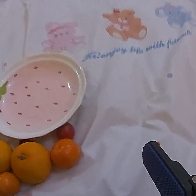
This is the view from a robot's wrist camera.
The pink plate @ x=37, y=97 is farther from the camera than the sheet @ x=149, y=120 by 55 millimeters.
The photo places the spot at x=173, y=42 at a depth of 365 millimeters.
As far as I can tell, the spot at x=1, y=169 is 218 millimeters from the camera.
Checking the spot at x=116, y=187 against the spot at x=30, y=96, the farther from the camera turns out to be the spot at x=30, y=96.
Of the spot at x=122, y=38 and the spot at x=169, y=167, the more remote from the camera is the spot at x=122, y=38.
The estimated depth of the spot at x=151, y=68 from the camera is 336 millimeters.
